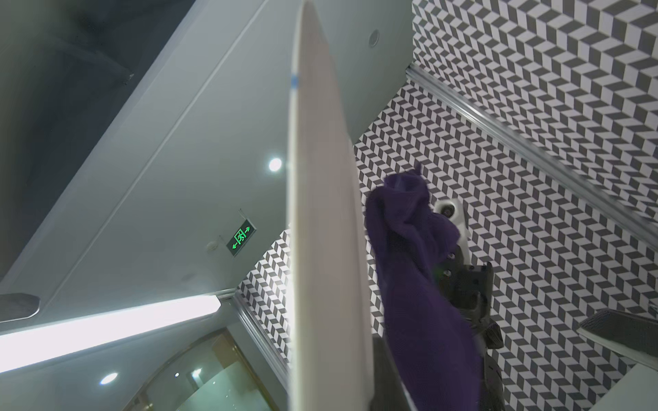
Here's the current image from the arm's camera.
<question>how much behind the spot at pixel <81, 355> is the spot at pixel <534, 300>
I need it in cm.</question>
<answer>12.2</answer>
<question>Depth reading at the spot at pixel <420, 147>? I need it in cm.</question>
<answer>74.6</answer>
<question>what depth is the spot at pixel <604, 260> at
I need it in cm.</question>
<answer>56.8</answer>
